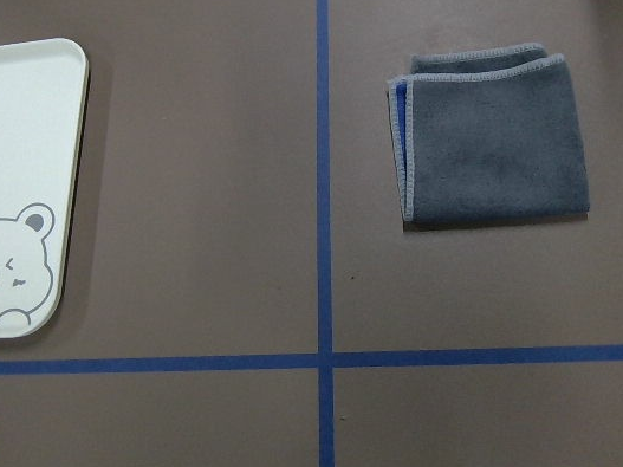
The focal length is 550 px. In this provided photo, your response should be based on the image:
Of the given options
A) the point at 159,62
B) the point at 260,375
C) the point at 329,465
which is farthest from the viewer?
the point at 159,62

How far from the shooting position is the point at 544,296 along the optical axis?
0.366 meters

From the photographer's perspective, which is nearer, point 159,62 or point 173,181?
point 173,181

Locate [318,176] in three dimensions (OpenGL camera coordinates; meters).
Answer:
(0.005, 0.044, -0.418)

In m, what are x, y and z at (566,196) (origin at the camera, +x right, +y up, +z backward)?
(0.174, 0.025, -0.374)

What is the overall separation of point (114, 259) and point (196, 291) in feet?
0.246

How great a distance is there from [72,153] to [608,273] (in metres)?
0.414

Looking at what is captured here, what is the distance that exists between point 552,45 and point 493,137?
0.094 meters

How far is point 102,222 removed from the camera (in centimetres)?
43.8

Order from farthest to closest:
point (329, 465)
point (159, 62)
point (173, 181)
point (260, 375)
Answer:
point (159, 62), point (173, 181), point (260, 375), point (329, 465)

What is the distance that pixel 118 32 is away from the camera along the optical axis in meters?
0.490

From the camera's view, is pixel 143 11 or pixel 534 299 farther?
pixel 143 11

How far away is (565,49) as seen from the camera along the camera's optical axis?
1.357 feet

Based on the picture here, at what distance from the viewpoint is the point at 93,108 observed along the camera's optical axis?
0.471 meters

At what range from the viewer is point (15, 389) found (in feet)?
1.345

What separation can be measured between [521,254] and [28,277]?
373mm

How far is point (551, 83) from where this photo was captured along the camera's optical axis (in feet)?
1.295

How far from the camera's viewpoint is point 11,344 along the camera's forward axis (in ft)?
1.381

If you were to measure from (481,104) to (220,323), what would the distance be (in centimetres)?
25.1

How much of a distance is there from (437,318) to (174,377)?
7.50 inches

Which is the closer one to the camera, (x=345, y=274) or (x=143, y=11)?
(x=345, y=274)

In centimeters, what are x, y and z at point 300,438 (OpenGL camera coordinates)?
(-0.7, -13.6, -36.7)

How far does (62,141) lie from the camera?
465 millimetres
